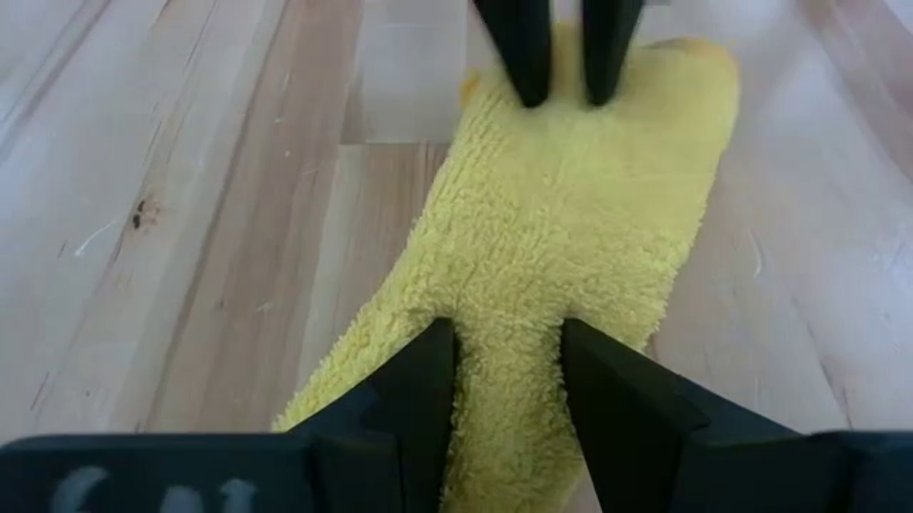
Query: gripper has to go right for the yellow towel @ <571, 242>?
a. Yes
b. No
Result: a
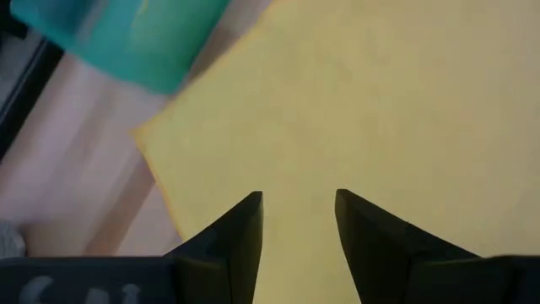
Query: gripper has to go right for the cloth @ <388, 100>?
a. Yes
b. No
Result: a
